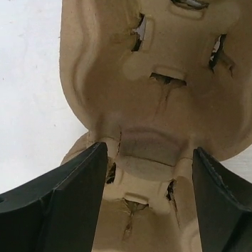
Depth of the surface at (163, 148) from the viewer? 0.144 meters.
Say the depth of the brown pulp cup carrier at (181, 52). 0.161 meters.
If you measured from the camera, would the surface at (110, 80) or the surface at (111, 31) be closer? The surface at (111, 31).
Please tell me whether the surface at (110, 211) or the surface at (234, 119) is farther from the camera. The surface at (110, 211).
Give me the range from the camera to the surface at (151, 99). 0.157 meters.
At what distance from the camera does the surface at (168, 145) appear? 0.144 meters.
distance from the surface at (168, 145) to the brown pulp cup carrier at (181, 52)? 0.057 meters.
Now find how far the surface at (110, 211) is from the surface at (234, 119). 0.132 meters.
